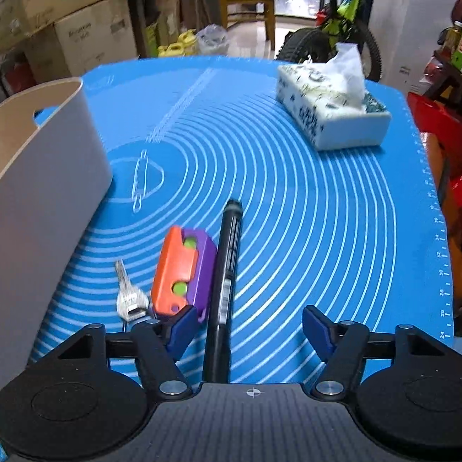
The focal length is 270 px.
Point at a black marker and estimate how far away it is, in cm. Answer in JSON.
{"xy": [218, 352], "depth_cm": 15.9}
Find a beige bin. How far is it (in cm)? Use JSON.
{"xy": [48, 173], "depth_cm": 14.5}
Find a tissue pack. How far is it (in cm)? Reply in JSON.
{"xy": [311, 93], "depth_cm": 24.5}
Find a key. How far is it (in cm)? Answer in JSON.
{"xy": [133, 302], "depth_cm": 18.6}
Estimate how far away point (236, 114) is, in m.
0.306
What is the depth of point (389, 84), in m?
1.008
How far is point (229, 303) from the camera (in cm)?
17.9
